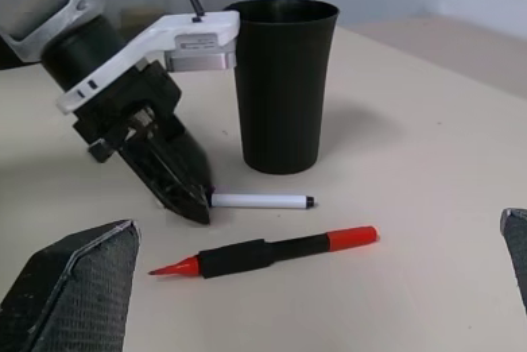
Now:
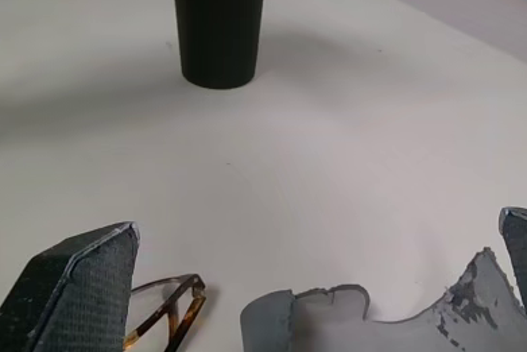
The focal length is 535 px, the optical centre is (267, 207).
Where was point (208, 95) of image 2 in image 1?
[272, 181]
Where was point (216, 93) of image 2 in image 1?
[280, 179]
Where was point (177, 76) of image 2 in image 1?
[238, 163]
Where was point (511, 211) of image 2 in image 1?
on the gripper
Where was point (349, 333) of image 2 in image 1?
out of view
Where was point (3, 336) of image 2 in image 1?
on the gripper
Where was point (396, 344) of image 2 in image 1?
out of view
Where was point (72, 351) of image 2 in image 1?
on the gripper
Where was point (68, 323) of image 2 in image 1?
on the gripper
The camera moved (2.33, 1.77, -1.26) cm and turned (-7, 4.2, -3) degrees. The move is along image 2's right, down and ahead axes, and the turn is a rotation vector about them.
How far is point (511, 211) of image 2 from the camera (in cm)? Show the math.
In image 1: it moves with the camera, so can't triangulate
Depth by eye ≈ 10.0 cm
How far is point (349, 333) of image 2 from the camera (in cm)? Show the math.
In image 1: out of view, so can't triangulate
Depth by eye ≈ 23.1 cm
